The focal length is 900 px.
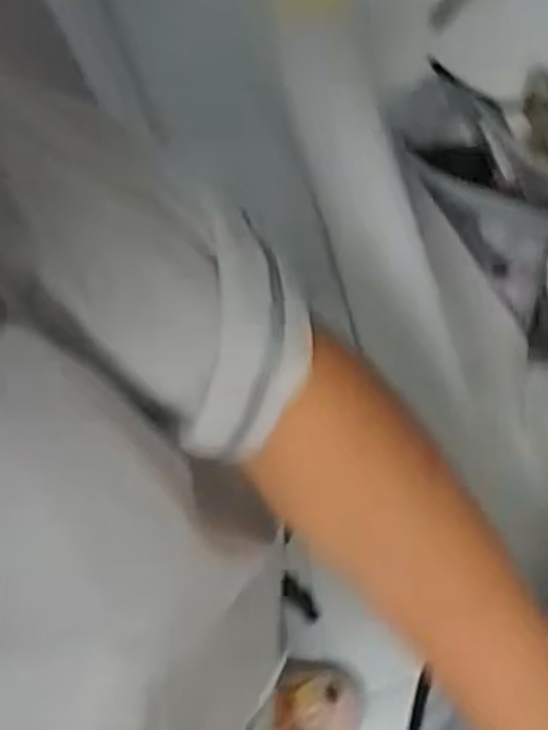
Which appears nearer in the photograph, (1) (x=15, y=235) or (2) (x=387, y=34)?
(1) (x=15, y=235)

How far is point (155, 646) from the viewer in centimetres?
28.7

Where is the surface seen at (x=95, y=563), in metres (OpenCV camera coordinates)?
(-0.047, 0.052, 0.257)

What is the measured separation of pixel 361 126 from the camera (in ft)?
2.59

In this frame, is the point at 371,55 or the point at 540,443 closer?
the point at 540,443

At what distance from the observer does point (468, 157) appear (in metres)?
0.78

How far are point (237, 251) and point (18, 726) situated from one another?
6.55 inches

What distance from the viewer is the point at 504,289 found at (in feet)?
2.34

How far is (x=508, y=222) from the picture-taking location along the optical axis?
672mm

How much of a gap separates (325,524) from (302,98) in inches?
19.65

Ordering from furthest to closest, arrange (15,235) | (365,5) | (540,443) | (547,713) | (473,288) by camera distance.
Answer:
(473,288)
(365,5)
(540,443)
(547,713)
(15,235)

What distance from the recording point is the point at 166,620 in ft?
0.96

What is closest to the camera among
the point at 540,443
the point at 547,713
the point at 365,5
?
the point at 547,713

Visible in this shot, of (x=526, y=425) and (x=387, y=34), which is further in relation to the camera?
(x=387, y=34)

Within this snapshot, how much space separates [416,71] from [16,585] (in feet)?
2.07

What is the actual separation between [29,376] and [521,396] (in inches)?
19.21

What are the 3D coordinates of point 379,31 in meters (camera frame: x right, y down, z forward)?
(0.089, -0.284, 0.735)

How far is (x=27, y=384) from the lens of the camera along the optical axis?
0.804 feet

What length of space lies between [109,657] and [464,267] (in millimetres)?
612

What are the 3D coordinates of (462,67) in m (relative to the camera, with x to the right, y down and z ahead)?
(0.166, -0.261, 0.758)

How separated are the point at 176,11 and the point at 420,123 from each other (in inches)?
9.23

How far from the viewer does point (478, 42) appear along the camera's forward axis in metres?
0.74

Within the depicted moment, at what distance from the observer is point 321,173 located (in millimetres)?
823
